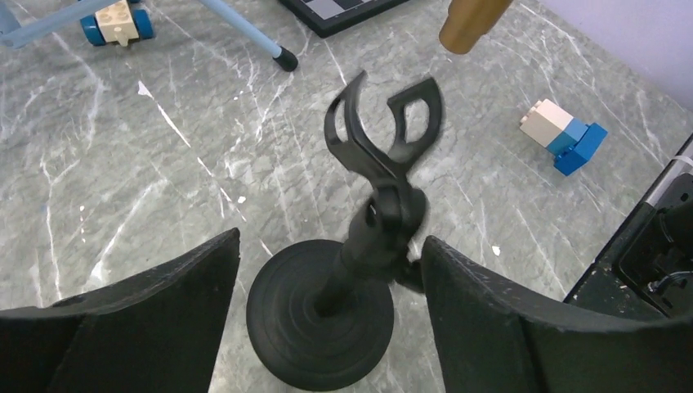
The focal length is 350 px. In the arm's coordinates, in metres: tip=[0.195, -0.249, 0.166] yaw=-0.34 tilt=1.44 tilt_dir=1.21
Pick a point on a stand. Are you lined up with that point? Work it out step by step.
Stand: pixel (321, 307)
Going straight down, the gripper lands at: (302, 316)
Offset right in the picture ≈ 0.012 m
Offset up in the picture ≈ 0.005 m
Picture right, in the arm's axes = (cos(yaw), sin(yaw)) = (cos(-0.34), sin(-0.34)) = (0.943, -0.333)
Picture up, in the arm's axes = (-sin(yaw), cos(yaw)) = (0.333, 0.943)
Move = offset right * picture right + offset up * picture up = 0.012 * (0.943, -0.333) + 0.005 * (0.333, 0.943) = (0.013, 0.001) m
Target = tip + move = (0.195, -0.249) + (0.013, 0.001) = (0.208, -0.248) m
Length of the move = sqrt(0.013^2 + 0.001^2) = 0.013 m
Lined up (within 0.02 m)? 0.013 < 0.02, so yes
